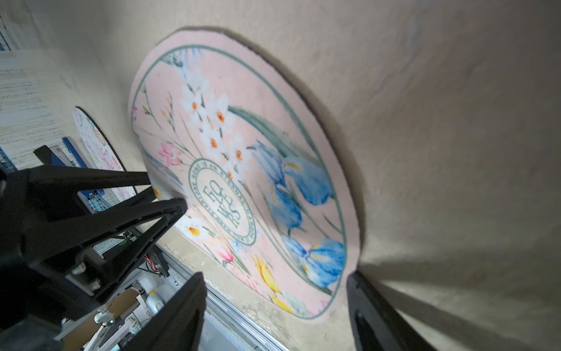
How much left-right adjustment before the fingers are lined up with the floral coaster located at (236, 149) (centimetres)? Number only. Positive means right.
-2.1
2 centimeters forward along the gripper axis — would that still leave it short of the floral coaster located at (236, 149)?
yes
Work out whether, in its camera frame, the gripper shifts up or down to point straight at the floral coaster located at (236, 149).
up
